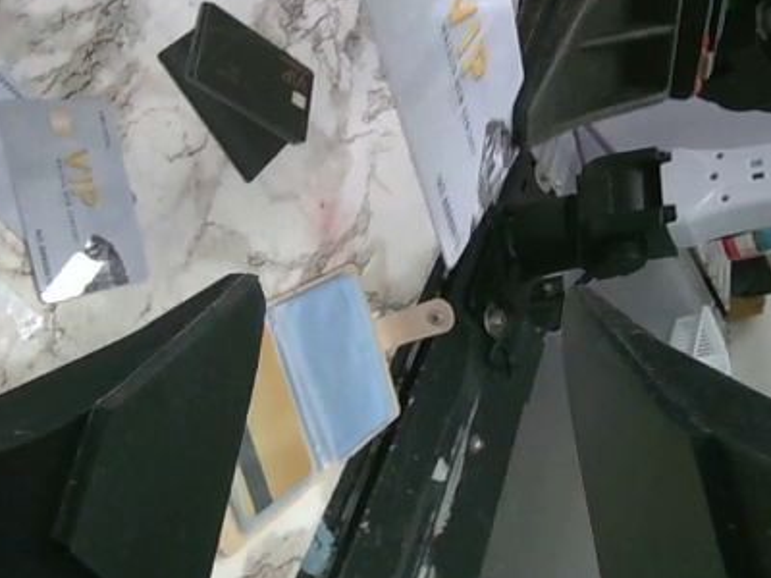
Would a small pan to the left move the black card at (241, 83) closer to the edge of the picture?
no

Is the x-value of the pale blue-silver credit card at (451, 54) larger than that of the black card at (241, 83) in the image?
yes

